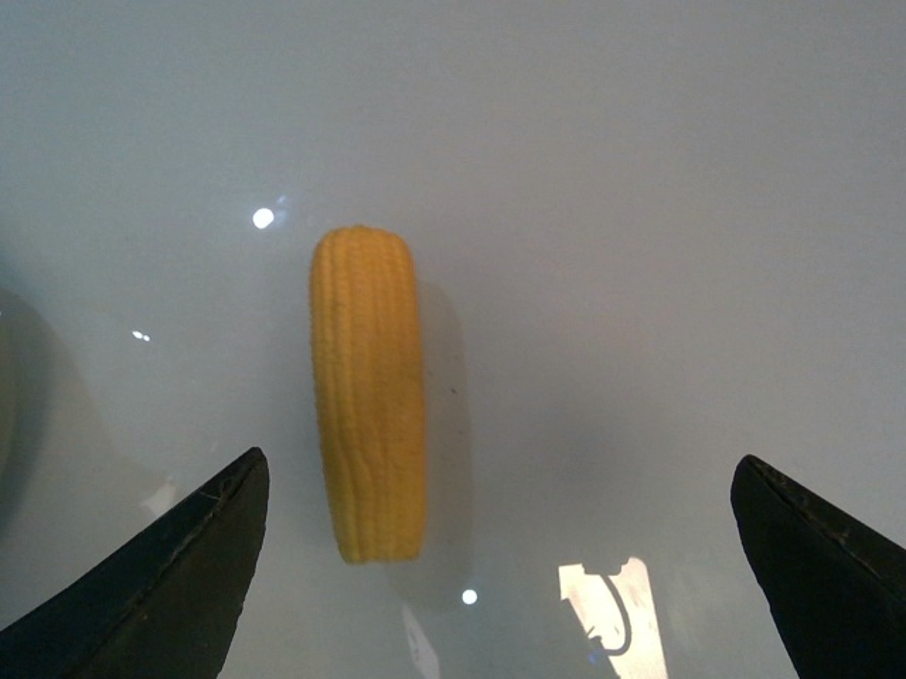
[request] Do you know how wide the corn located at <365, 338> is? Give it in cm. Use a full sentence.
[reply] The corn located at <365, 338> is roughly 4.0 cm across.
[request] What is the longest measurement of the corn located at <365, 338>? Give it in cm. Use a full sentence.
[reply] The actual length of the corn located at <365, 338> is close to 12.7 cm.
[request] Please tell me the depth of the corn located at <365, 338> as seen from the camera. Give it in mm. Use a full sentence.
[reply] The camera sees the corn located at <365, 338> at a depth of 212 mm.
